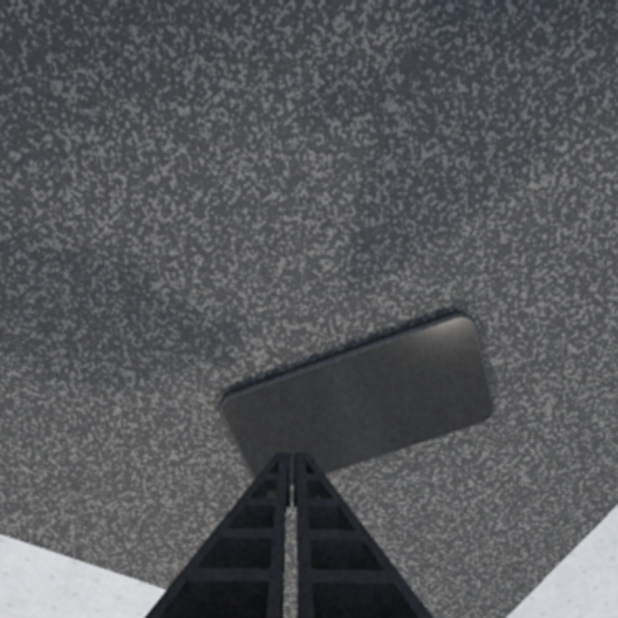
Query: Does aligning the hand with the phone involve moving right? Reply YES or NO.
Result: YES.
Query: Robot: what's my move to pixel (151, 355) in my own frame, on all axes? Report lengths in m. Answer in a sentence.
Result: Shift 0.080m left, 0.017m up and 0.065m forward.
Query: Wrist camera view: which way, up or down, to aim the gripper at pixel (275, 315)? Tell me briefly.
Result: Should be up.
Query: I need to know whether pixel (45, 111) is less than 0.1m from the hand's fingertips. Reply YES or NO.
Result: NO.
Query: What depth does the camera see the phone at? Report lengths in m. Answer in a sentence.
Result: The phone sits about 0.210m away.
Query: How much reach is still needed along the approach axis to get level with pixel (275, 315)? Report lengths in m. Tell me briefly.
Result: 0.068m along the approach axis.
